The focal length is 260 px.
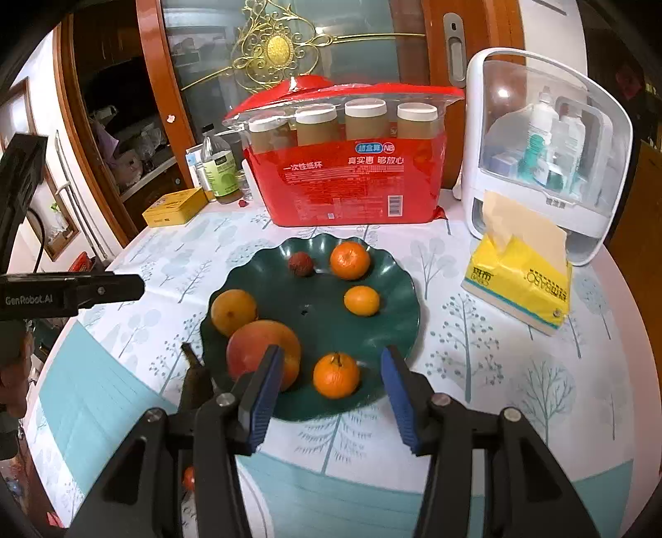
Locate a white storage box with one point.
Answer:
(546,157)

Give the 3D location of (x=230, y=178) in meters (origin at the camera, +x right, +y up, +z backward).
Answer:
(-0.230, 0.239, -0.503)

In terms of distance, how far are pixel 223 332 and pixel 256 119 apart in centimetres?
27.8

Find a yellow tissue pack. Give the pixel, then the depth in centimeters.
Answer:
[521, 282], 20.9 centimeters

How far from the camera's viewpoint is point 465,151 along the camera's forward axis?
293mm

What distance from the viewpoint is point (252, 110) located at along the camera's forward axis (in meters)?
0.273

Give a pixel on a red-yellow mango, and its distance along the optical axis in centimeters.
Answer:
[257, 348], 18.8 centimeters

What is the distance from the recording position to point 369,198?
0.349 metres

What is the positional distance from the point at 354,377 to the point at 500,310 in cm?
19.2

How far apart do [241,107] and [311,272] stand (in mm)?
264

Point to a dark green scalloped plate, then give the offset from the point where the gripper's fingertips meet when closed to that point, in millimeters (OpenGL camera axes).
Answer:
(385, 331), offset (52, -10, -117)

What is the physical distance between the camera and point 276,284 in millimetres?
316

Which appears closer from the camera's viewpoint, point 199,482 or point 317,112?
point 199,482

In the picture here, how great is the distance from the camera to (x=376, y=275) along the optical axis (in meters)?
0.295

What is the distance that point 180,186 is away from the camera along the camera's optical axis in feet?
4.436

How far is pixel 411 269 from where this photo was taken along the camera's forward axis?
0.312 metres

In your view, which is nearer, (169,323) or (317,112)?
(317,112)

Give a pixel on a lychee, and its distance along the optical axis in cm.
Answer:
(299, 264), 30.7 cm

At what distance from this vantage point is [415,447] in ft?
0.215

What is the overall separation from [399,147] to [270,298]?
249 mm

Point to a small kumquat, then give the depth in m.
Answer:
(361, 301), 0.253 m

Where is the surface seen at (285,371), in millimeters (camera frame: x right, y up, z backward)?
(-38, -71, -197)

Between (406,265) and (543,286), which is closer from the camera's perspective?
(543,286)
